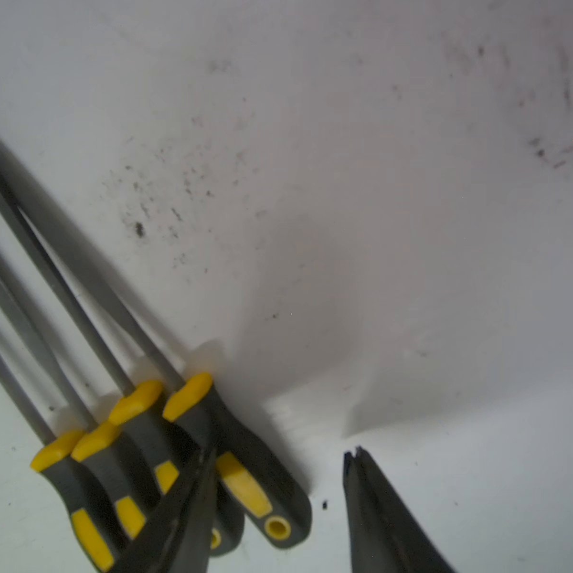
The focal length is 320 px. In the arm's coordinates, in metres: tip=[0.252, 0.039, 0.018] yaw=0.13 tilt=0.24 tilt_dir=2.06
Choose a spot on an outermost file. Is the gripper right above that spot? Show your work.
Outermost file: pixel (246, 481)
Spot straight below the gripper: (275, 462)
Gap right in the picture ≈ -0.008 m
Gap up in the picture ≈ -0.003 m
Picture right, in the arm's axes = (cos(yaw), sin(yaw)) = (cos(0.13), sin(0.13)) = (0.992, 0.130)
Picture up, in the arm's axes = (-sin(yaw), cos(yaw)) = (-0.130, 0.992)
Move = gap right × picture right + gap up × picture up = -0.008 × (0.992, 0.130) + (-0.003) × (-0.130, 0.992) = (-0.008, -0.004) m
New position = tip + move = (0.252, 0.039) + (-0.008, -0.004) = (0.244, 0.035) m
Distance to move = √((-0.008)² + (-0.004)²) = 0.009 m
Lined up (within 0.02 m)? 0.009 < 0.02, so yes
